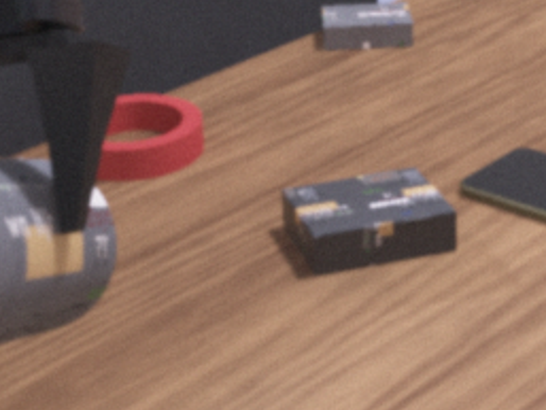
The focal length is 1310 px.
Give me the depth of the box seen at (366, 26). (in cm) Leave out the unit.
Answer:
111.0
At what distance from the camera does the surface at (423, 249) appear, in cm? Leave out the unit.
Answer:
78.8
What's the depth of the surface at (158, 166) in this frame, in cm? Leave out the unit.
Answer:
90.6
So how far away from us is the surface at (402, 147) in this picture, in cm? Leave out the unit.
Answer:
93.4
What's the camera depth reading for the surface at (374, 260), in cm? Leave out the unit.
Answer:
78.2
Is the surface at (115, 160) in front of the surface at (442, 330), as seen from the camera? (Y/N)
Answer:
N
